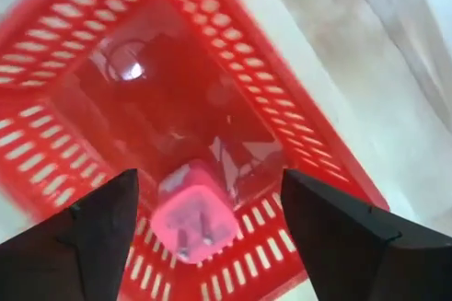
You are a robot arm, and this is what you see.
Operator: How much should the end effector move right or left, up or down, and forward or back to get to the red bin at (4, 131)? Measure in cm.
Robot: left: 9.1 cm; up: 1.1 cm; forward: 2.6 cm
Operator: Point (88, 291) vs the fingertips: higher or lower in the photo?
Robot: lower
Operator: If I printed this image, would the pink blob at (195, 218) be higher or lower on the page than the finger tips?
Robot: lower
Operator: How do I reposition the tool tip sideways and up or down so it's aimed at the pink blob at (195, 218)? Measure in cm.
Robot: left: 0.7 cm; down: 3.2 cm
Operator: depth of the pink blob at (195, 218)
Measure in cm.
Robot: 14.2 cm
